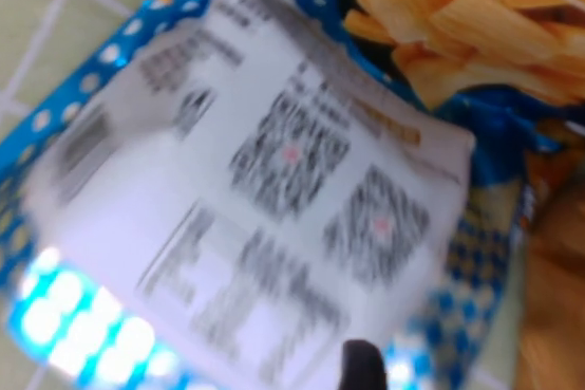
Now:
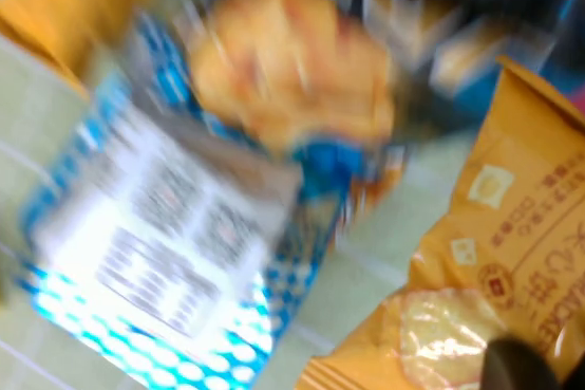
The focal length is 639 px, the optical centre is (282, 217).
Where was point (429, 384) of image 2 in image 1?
out of view
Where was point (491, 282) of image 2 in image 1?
out of view
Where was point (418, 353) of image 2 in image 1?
out of view
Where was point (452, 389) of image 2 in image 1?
out of view
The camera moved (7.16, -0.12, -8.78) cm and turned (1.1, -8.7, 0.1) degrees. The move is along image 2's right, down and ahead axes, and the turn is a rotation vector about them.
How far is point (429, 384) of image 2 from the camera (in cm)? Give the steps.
Match in image 1: out of view, so can't triangulate
Estimated depth ≈ 11.6 cm
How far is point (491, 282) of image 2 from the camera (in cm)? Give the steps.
Match in image 1: out of view, so can't triangulate
Estimated depth ≈ 10.9 cm
